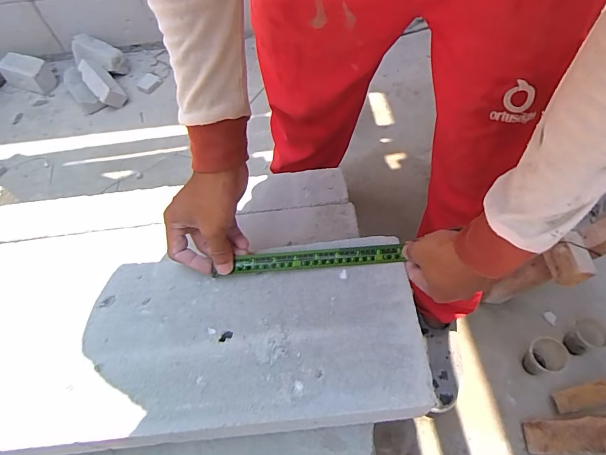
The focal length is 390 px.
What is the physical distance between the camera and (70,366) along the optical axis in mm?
657

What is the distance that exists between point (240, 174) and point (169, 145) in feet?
2.980

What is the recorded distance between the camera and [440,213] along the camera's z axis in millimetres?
624

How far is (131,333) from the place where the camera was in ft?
1.453

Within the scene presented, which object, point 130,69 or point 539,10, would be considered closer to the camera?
point 539,10

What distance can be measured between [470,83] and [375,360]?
33.8 cm

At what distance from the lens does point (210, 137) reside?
38.9 cm

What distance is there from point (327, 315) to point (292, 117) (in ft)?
1.299

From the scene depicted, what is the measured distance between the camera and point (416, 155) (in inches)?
45.04

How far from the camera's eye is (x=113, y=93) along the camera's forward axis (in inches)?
52.59

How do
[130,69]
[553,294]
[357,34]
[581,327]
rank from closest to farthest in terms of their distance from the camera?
1. [357,34]
2. [581,327]
3. [553,294]
4. [130,69]

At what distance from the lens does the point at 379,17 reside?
1.543ft

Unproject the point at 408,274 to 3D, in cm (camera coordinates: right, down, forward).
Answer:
(12.5, 5.5, 45.1)

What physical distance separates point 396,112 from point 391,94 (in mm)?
90

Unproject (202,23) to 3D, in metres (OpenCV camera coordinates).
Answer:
(-0.087, -0.178, 0.343)

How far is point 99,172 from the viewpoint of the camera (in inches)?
47.91

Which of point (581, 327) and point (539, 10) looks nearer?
point (539, 10)

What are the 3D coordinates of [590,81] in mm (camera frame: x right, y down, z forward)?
(192, -98, 251)

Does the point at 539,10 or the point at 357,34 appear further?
the point at 357,34

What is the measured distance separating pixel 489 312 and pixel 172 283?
0.728 meters

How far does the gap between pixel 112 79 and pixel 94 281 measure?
94.9 cm

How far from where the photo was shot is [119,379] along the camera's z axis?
414 mm

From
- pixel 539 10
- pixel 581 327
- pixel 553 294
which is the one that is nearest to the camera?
pixel 539 10
